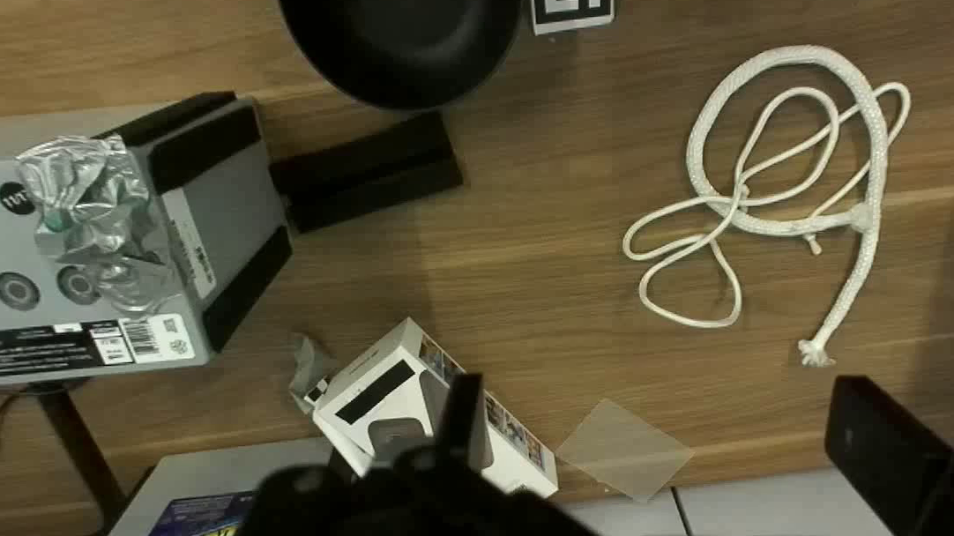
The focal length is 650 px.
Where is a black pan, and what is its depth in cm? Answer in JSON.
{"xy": [406, 45], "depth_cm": 52.4}
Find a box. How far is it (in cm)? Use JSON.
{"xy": [379, 408], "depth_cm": 62.2}
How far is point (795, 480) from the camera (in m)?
0.772
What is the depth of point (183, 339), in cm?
42.6
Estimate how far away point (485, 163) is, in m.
0.578
